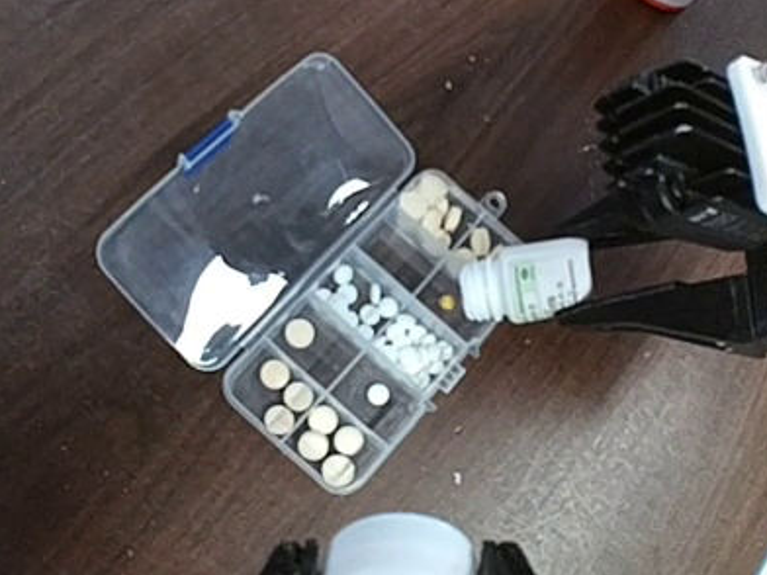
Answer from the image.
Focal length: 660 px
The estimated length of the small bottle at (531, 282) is 4.7 centimeters.
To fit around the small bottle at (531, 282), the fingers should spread 2.9 centimeters.
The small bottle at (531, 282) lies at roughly 23.0 centimeters from the camera.
